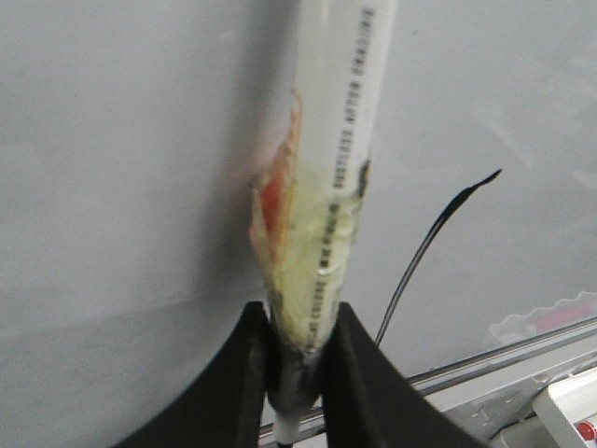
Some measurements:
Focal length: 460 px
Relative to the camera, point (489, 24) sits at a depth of 4 in.
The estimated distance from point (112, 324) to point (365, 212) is 3 in.
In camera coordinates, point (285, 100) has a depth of 4 in.
